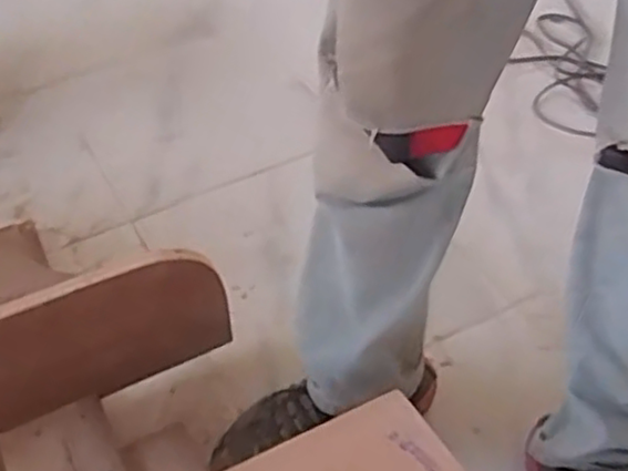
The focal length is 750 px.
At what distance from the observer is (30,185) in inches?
47.93

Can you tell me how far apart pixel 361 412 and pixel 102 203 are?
0.645m

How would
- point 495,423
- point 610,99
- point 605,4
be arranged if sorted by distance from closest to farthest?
point 610,99 < point 495,423 < point 605,4

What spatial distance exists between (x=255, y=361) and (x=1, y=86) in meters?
0.766

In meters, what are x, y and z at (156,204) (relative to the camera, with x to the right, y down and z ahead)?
(-0.248, -0.049, 1.176)

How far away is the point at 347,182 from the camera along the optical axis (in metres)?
0.712

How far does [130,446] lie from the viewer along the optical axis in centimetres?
88.4

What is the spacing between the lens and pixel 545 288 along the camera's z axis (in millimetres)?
1124

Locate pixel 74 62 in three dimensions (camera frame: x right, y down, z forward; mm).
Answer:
(-462, -334, 1431)

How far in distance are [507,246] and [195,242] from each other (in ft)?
1.600

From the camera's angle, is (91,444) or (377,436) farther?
(91,444)

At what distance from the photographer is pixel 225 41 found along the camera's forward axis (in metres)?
1.426

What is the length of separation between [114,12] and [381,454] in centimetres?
123.1

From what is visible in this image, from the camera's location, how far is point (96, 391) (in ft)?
3.010

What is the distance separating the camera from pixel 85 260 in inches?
42.98

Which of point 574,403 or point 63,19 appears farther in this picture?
point 63,19

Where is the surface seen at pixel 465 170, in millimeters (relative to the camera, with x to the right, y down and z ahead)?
(150, -65, 765)

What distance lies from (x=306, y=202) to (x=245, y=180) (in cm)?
10.7

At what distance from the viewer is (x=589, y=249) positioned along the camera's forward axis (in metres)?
0.741

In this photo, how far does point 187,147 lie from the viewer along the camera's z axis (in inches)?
49.43

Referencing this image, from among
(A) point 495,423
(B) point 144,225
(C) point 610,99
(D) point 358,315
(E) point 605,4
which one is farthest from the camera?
(E) point 605,4

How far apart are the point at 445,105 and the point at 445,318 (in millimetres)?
548

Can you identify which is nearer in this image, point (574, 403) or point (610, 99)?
point (610, 99)
